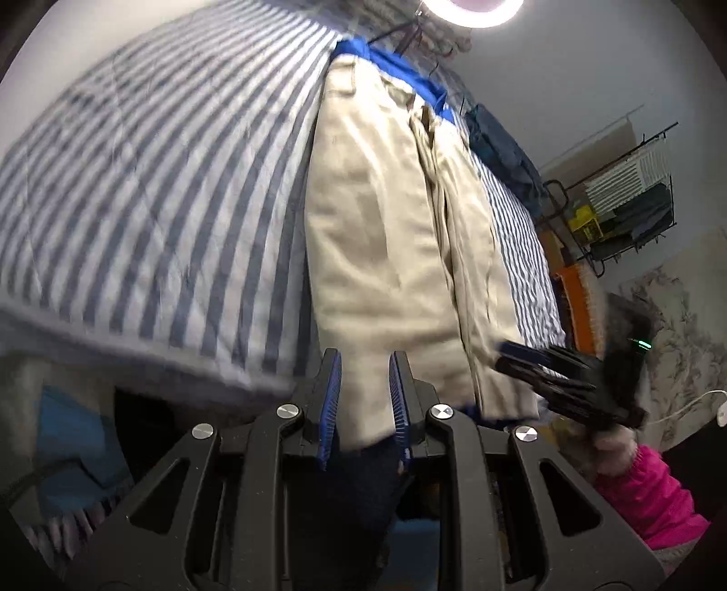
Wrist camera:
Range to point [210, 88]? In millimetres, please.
218
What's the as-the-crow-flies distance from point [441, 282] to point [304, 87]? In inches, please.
12.5
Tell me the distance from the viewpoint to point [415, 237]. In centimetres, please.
29.3
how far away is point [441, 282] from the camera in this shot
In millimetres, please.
282
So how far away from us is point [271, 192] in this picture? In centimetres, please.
22.6
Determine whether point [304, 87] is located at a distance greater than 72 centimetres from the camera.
nope
